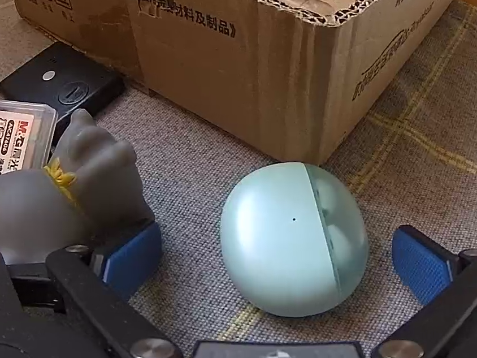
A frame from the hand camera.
What's the mint earbud case at x=293, y=239's width? Use inches. -> 1.9
Find the depth of the mint earbud case at x=293, y=239. Use inches. -> 5.1
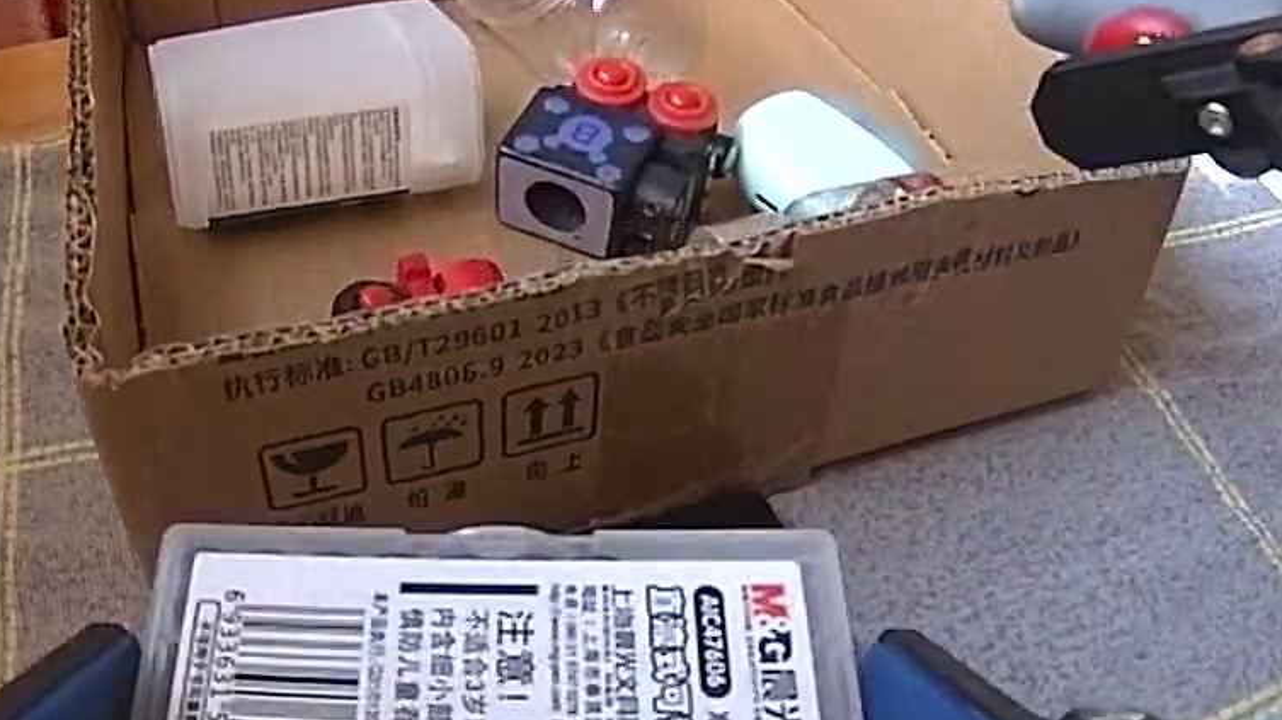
Find the depth of the box at x=625, y=394. Use inches. -> 10.1
